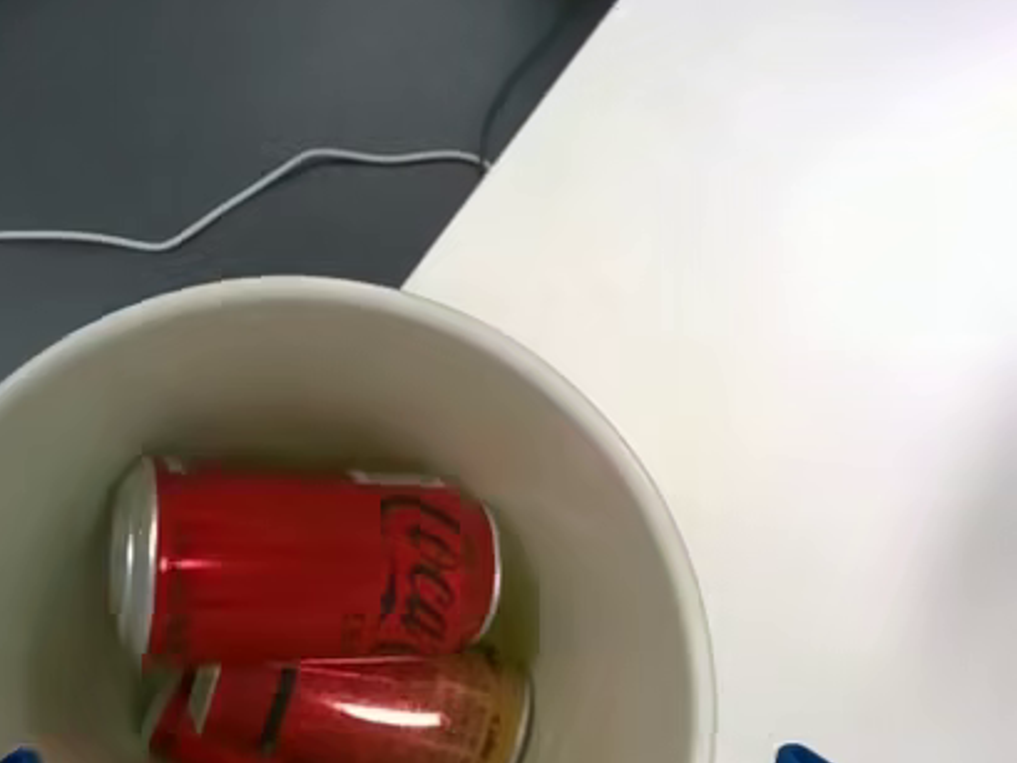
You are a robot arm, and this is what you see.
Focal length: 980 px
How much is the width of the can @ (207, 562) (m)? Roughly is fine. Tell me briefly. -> The estimated width of the can @ (207, 562) is 0.06 meters.
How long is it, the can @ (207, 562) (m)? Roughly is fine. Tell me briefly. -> Measured along its longest side, the can @ (207, 562) is about 0.13 meters.
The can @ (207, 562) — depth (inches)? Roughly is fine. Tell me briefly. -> The estimated depth of the can @ (207, 562) from the camera is 11 inches.
